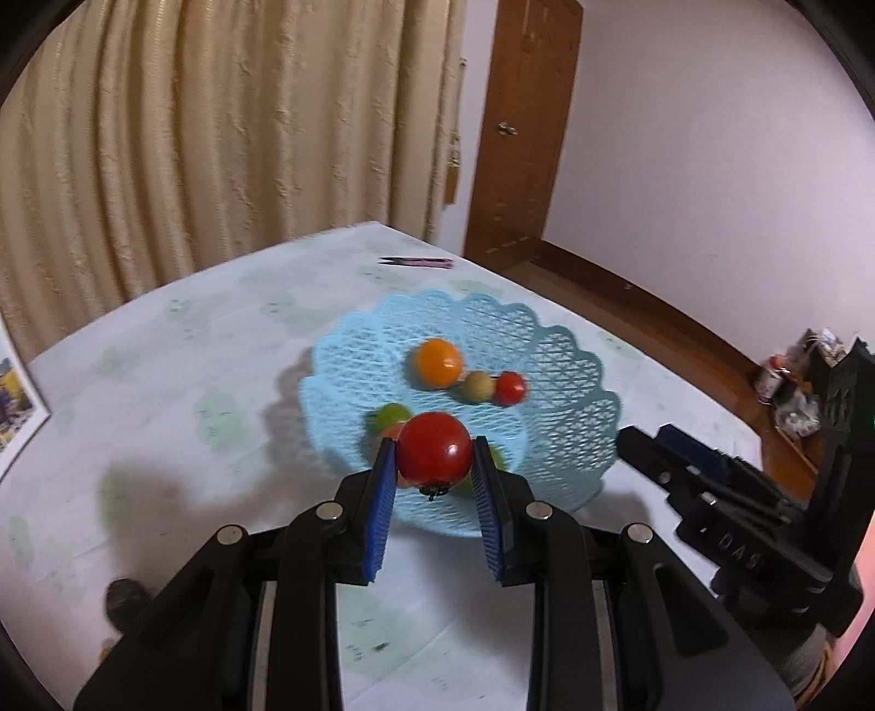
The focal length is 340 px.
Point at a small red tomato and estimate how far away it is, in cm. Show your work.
Pixel: (511, 387)
Edge pixels: (507, 406), (514, 372)
Span in the image = √((514 − 507)² + (406 − 372)²) = 35 px
Real span ≈ 2.7 cm
Depth = focal length × real span ÷ span in the image = 340 × 2.7 ÷ 35 = 26.2 cm
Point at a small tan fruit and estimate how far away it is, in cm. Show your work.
Pixel: (480, 385)
Edge pixels: (473, 403), (482, 370)
Span in the image = √((482 − 473)² + (403 − 370)²) = 34 px
Real span ≈ 2.6 cm
Depth = focal length × real span ÷ span in the image = 340 × 2.6 ÷ 34 = 26.0 cm
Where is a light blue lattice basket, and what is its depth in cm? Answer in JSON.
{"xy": [553, 377], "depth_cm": 26.3}
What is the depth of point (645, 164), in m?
1.59
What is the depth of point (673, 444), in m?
0.17
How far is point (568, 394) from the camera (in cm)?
24.8
